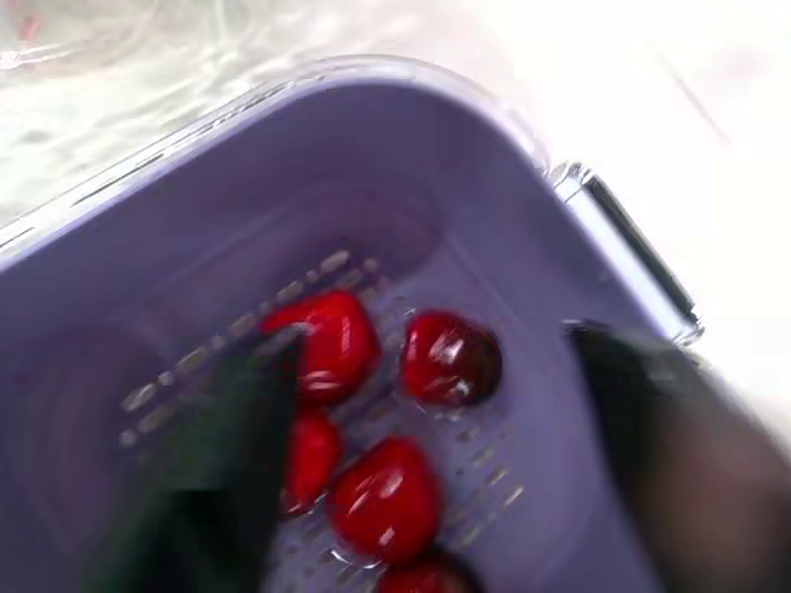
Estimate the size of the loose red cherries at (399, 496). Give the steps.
Physical span ~ 3.2 cm
Endpoints: (346, 543), (432, 468)
Apparent span = sqrt((432 - 346)**2 + (543 - 468)**2) = 114 px
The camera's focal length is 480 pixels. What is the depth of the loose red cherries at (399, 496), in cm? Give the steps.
Depth = focal length * physical span / apparent span = 480 * 3.2 / 114 = 13.5 cm
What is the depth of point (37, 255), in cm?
9.3
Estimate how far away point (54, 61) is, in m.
0.163
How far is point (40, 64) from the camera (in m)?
0.162
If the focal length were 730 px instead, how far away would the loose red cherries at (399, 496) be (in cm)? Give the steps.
Depth = focal length * physical span / apparent span = 730 * 3.2 / 114 = 20.5 cm
